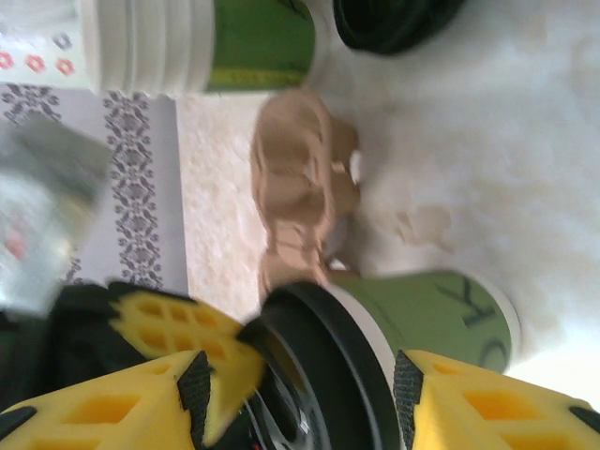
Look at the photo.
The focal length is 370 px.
L/R of the black lid seen at <382, 27> w.r.t. gripper - Right.
approach-axis distance from fingertips to the black lid seen at <382, 27> - 14.0cm.
